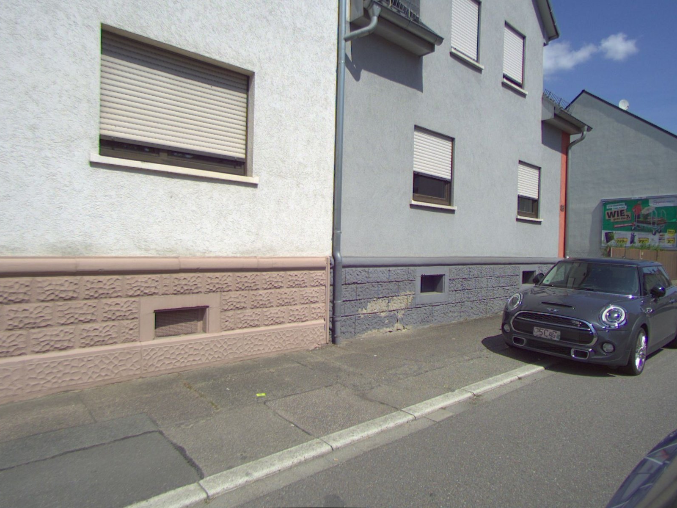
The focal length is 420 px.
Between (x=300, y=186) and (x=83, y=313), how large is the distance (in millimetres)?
3034

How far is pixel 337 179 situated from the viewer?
618 cm

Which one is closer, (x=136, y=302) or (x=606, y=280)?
(x=136, y=302)

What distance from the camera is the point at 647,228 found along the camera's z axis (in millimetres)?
24214

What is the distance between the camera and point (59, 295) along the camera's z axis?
153 inches

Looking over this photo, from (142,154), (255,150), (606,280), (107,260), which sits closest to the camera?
(107,260)

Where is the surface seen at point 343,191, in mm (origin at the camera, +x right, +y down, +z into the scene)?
(66, -895, 6305)

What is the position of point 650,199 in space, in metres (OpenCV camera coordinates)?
(17.30, -2.94, 24.13)

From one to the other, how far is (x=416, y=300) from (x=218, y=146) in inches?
168

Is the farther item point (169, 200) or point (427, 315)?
point (427, 315)

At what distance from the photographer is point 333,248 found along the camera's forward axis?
6244mm

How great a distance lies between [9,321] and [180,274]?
1.58m

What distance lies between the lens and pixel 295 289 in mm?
5731

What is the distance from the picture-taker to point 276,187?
18.2 ft

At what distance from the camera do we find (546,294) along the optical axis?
6.13 metres

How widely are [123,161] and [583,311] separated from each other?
5.73 metres

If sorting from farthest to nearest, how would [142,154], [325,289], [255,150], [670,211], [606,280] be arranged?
[670,211] > [606,280] > [325,289] > [255,150] > [142,154]

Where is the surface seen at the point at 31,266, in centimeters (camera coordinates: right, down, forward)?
(-279, 11, 370)

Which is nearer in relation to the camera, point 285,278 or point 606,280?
point 285,278

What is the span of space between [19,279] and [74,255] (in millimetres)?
484

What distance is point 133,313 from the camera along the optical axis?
432cm

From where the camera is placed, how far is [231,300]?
508cm

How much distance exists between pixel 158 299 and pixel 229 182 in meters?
1.56
